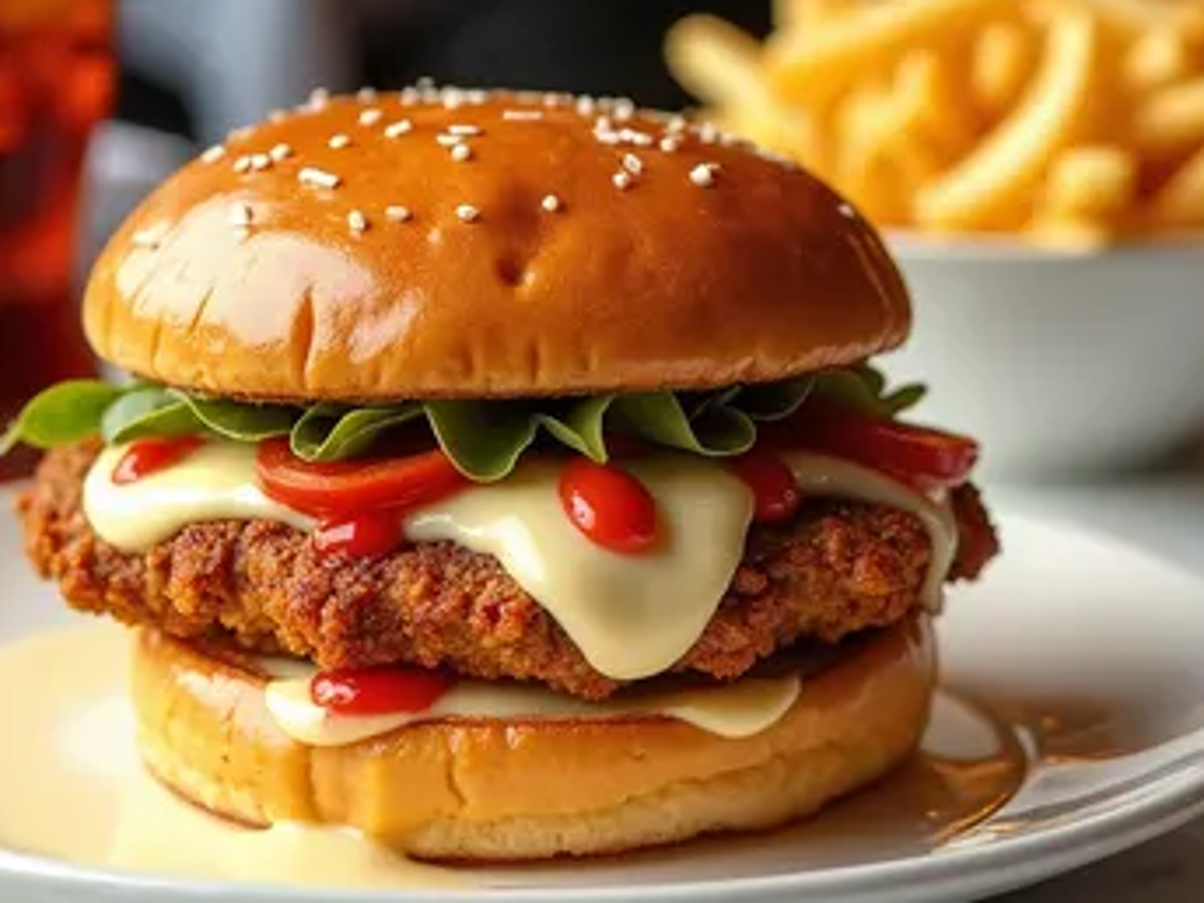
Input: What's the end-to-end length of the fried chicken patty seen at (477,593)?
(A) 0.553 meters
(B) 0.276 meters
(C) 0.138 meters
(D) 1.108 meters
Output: (C) 0.138 meters
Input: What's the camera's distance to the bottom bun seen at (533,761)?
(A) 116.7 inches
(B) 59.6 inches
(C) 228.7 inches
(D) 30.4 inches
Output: (D) 30.4 inches
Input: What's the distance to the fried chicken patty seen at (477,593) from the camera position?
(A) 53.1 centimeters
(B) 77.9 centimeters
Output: (B) 77.9 centimeters
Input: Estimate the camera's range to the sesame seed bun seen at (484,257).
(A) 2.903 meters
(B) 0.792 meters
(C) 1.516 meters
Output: (B) 0.792 meters
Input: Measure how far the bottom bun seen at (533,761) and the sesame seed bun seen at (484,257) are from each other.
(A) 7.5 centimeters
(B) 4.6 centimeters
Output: (A) 7.5 centimeters
